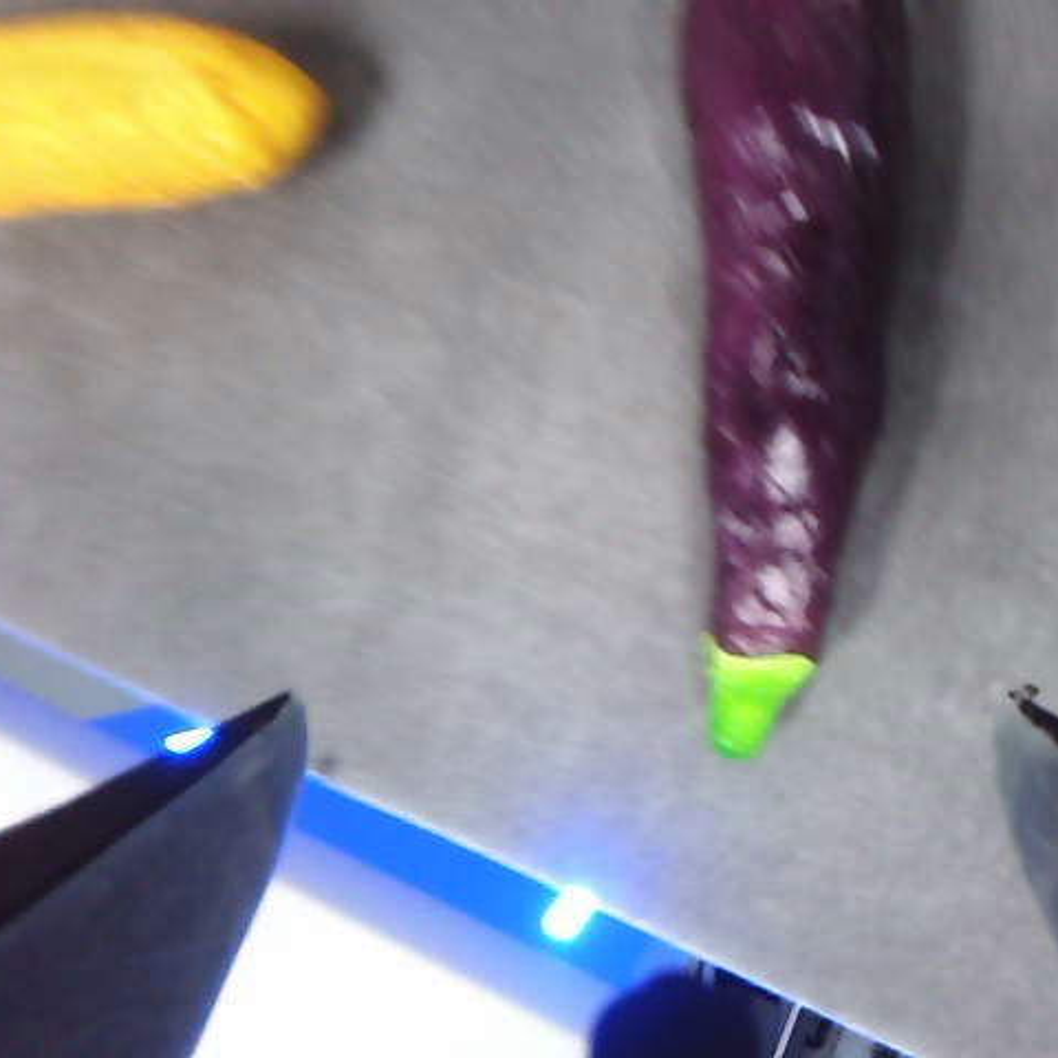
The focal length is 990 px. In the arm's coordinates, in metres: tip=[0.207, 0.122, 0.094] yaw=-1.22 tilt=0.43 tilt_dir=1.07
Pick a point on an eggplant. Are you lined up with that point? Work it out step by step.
Eggplant: at (792, 82)
Spot straight below the gripper: (764, 633)
Error right in the image ≈ 0.006 m
Error up in the image ≈ 0.102 m
Image right, in the arm's axes = (cos(yaw), sin(yaw)) = (cos(-1.22), sin(-1.22)) = (0.344, -0.939)
Image up, in the arm's axes = (-sin(yaw), cos(yaw)) = (0.939, 0.344)
Move = error right × image right + error up × image up = 0.006 × (0.344, -0.939) + 0.102 × (0.939, 0.344) = (0.098, 0.029) m
Target = tip + move = (0.207, 0.122) + (0.098, 0.029) = (0.305, 0.151) m
Distance to move = √(0.098² + 0.029²) = 0.102 m
Lined up (within 0.02 m)? 0.102 ≥ 0.02, so no
